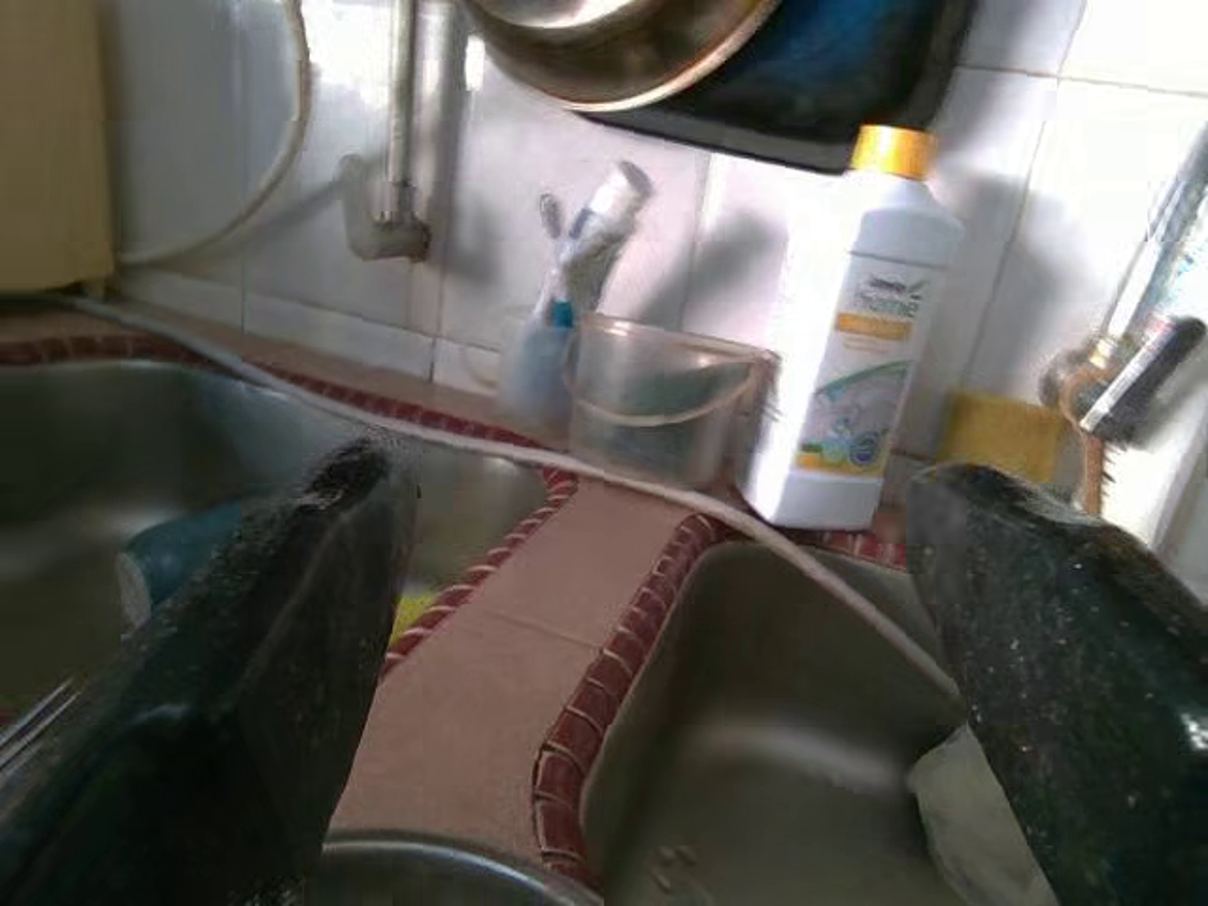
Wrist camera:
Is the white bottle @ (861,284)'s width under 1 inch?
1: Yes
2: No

2

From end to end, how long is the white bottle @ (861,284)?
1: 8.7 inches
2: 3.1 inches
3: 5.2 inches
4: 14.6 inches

1

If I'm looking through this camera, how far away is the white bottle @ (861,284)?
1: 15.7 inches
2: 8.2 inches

1

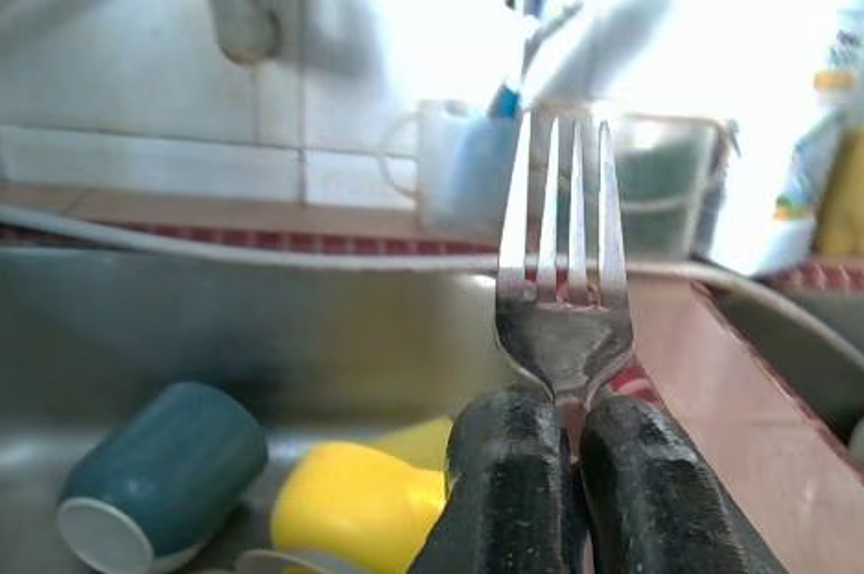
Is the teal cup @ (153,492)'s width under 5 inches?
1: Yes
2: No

1

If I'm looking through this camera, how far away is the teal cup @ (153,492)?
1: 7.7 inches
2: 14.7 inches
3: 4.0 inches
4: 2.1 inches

2

